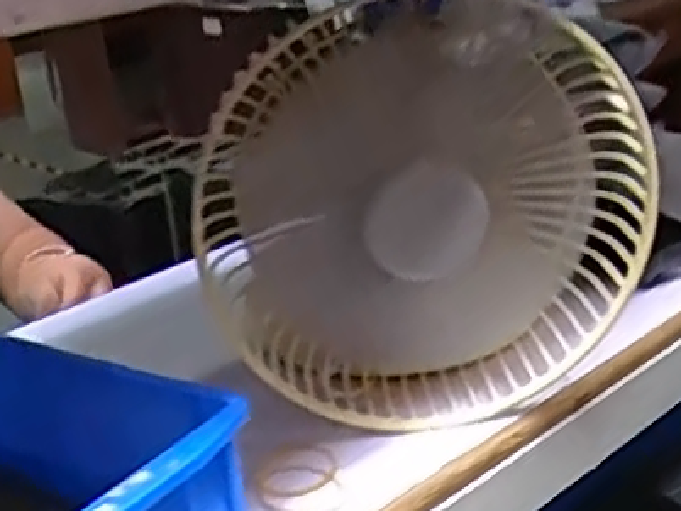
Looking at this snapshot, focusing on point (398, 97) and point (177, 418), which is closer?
point (177, 418)

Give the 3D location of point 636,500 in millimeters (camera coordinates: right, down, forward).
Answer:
(188, 156, 658)

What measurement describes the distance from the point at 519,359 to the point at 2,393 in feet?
0.790

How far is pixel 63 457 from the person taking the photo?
465mm

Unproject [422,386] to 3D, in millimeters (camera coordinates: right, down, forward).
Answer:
(40, 64, 514)

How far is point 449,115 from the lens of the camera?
1.552ft

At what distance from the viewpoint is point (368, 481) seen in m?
0.448

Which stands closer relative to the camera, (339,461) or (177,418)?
(177,418)

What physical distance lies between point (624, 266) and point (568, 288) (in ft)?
0.113

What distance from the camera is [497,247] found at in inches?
20.62

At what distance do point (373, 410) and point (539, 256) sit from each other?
0.366ft

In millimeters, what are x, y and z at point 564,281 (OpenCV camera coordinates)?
(108, 13, 503)

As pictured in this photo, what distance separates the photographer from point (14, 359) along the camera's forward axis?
1.521ft

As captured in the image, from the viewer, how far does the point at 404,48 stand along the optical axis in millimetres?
463

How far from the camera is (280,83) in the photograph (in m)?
0.452

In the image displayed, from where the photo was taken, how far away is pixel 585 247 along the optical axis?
1.621ft

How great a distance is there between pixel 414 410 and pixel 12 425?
7.25 inches

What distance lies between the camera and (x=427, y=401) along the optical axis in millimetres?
502

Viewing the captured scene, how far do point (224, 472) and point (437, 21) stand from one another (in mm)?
209

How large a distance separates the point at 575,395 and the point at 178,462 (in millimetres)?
228
